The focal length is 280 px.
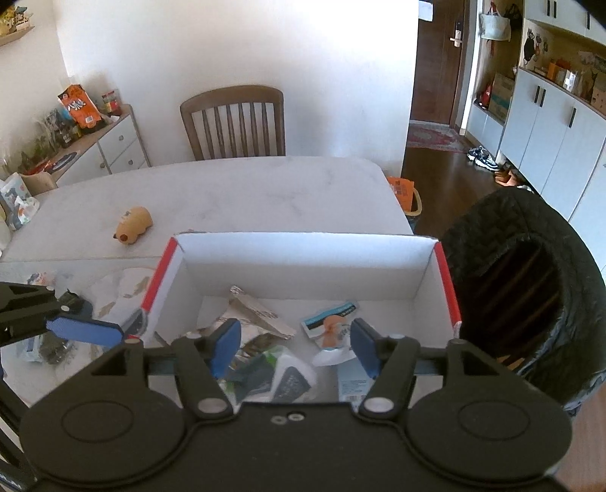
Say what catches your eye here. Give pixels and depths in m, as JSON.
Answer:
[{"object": "table", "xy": [235, 189], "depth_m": 0.511}, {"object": "red-and-white box", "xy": [303, 261], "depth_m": 0.293}, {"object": "tan animal toy", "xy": [133, 225], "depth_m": 0.416}]

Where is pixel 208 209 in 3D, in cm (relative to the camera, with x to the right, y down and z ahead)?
(-15.9, -8.9, 47.9)

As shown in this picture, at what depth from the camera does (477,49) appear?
1649mm

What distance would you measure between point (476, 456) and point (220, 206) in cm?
49.6

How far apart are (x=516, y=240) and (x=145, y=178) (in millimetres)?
813

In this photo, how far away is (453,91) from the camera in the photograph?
2193 mm

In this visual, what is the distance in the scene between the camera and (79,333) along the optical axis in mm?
147

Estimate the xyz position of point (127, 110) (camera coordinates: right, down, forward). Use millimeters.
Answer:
(-801, -694, 1005)

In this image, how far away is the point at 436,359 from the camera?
8.2 cm

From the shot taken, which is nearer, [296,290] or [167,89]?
[296,290]

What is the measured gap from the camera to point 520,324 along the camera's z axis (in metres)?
0.480

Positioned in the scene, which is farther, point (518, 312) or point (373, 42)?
point (373, 42)

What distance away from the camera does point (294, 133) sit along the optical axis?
116.8 centimetres

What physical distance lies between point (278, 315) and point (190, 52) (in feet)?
3.746

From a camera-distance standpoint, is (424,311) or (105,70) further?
(105,70)

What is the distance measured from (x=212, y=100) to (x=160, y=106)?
28.4 centimetres

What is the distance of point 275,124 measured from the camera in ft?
3.575

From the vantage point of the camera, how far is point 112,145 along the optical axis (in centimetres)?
94.1
